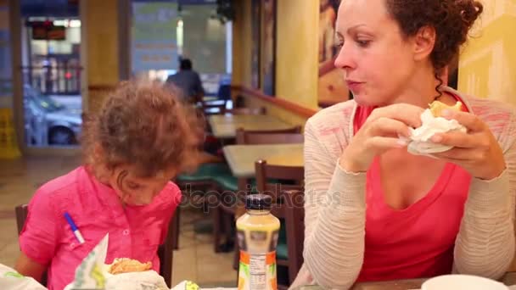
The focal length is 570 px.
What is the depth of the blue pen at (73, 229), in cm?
144.0
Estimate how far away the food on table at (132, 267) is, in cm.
102.9
